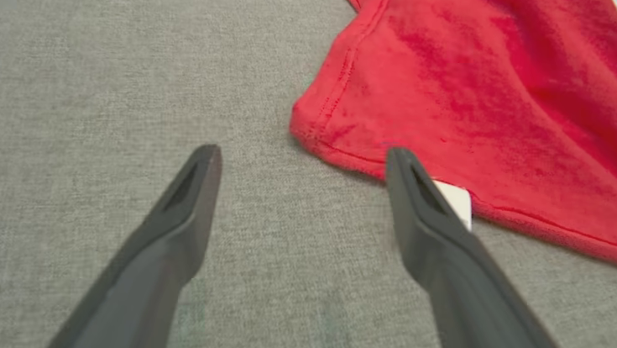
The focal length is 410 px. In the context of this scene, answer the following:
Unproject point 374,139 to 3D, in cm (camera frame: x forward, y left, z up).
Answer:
(18.9, -3.0, 1.6)

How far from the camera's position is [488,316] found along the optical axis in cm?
7.0

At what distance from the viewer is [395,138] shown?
191 mm

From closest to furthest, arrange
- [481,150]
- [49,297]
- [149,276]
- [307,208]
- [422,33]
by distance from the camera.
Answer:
[149,276] < [49,297] < [307,208] < [481,150] < [422,33]

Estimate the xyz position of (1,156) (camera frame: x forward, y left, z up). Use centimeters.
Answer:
(15.3, 12.2, 0.6)

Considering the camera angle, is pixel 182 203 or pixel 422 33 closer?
pixel 182 203

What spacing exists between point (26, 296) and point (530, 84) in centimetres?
22.9

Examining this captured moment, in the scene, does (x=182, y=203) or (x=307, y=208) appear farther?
(x=307, y=208)

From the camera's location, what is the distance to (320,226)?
0.538 ft

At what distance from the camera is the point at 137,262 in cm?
7.1

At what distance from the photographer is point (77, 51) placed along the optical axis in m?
0.200

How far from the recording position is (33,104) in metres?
0.172

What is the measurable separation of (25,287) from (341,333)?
10.4cm

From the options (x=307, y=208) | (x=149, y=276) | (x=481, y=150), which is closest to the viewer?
(x=149, y=276)

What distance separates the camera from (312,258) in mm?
156

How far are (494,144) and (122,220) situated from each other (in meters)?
0.166

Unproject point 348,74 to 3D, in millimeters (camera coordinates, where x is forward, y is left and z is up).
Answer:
(212, -21, 52)

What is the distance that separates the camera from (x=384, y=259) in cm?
16.1

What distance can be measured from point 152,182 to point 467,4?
0.193 metres

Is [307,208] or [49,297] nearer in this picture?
[49,297]

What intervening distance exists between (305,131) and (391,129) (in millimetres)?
44

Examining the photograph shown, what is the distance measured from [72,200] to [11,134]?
0.046 m

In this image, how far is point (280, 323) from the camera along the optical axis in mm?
140
